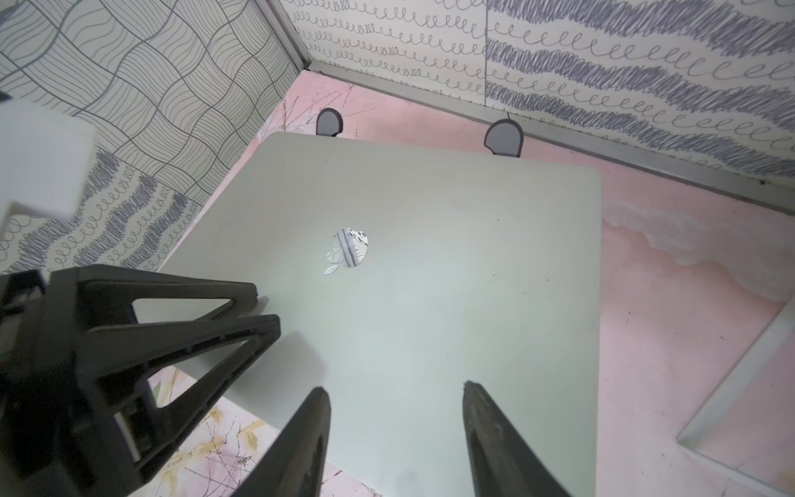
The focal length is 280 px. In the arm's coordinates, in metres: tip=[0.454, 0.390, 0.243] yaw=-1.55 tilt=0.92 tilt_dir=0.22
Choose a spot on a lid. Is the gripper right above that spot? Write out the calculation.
Lid: at (430, 258)
Spot straight below the gripper: (422, 394)
Error right in the image ≈ 0.006 m
Error up in the image ≈ 0.075 m
Image right, in the arm's axes = (cos(yaw), sin(yaw)) = (cos(-1.55), sin(-1.55)) = (0.021, -1.000)
Image up, in the arm's axes = (-sin(yaw), cos(yaw)) = (1.000, 0.021)
Move = error right * image right + error up * image up = 0.006 * (0.021, -1.000) + 0.075 * (1.000, 0.021) = (0.075, -0.004) m
New position = tip + move = (0.454, 0.390) + (0.075, -0.004) = (0.529, 0.386) m
Distance to move = sqrt(0.075^2 + (-0.004)^2) = 0.075 m
Lined up (within 0.02 m)? 0.075 >= 0.02, so no
